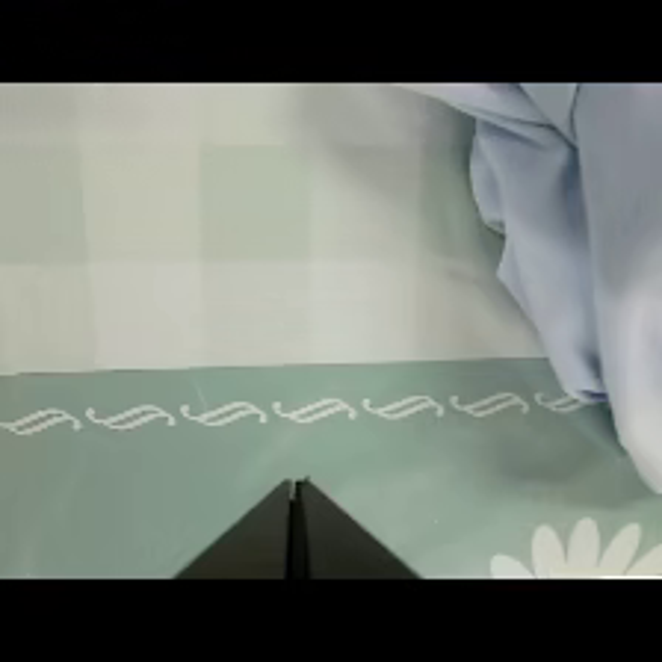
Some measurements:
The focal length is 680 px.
Distance of the spot at pixel (90, 379) from camera < 20 cm?
a. No
b. Yes

a

Estimate the camera's range to the spot at pixel (54, 397).
a. 27.0 cm
b. 18.4 cm

a

Let me check the distance from the spot at pixel (243, 471) to the spot at pixel (524, 161).
a. 9.6 cm
b. 16.3 cm
c. 46.8 cm
d. 27.6 cm

b

The spot at pixel (524, 161) further away than the spot at pixel (243, 471)?
a. No
b. Yes

a

quick q: the spot at pixel (326, 432) farther from cam than the spot at pixel (500, 146)?
a. Yes
b. No

a

